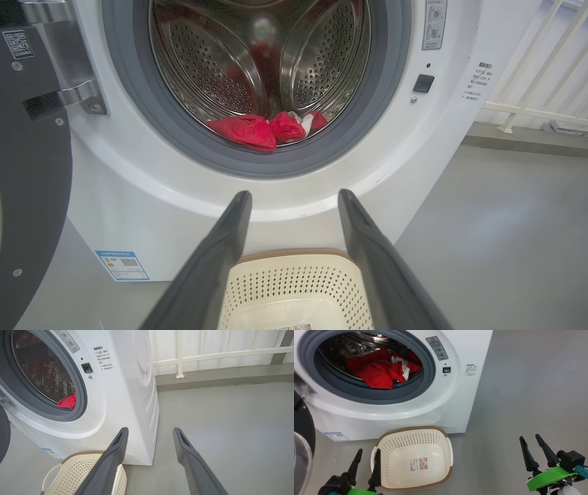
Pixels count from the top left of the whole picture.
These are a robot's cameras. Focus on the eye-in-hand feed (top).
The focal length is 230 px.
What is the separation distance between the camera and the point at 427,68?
0.258 m

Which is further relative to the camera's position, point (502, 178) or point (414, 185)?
point (502, 178)

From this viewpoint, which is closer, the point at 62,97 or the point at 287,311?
the point at 62,97

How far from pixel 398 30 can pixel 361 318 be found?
0.469 metres

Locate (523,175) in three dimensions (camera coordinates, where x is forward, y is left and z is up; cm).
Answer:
(115.9, -124.4, -0.5)

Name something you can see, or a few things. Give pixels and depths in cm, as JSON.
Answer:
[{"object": "white washing machine", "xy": [138, 206], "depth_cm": 32.6}, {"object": "cream basket", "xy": [294, 289], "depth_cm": 49.6}]

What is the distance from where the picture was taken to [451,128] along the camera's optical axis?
29.7 centimetres

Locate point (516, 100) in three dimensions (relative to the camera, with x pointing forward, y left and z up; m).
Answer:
(1.225, -1.274, 0.429)

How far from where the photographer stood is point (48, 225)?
7.54 inches

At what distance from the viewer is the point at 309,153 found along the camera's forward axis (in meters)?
0.346

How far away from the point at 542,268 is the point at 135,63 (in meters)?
1.251

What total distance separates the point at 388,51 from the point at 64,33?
0.326 meters

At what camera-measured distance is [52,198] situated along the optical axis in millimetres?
194

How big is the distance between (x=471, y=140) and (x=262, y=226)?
4.646 feet

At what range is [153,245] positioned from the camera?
0.380 m

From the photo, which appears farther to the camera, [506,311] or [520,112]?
[520,112]

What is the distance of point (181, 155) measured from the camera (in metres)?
0.309

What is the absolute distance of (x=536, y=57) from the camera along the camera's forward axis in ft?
3.536
